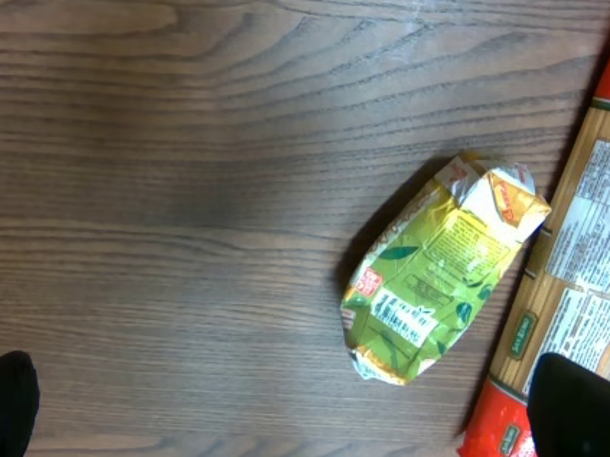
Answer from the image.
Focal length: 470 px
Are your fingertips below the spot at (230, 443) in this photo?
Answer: no
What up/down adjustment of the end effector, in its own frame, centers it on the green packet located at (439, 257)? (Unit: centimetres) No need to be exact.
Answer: down 6 centimetres
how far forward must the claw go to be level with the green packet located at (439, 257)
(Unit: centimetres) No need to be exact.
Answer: 14 centimetres
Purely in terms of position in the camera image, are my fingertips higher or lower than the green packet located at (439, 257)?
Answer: lower
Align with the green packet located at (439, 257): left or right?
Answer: right
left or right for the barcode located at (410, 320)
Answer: right
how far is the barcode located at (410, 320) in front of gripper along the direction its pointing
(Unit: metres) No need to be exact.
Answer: 0.14 metres
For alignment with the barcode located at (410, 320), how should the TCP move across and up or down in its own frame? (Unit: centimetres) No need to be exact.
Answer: right 8 centimetres; down 10 centimetres
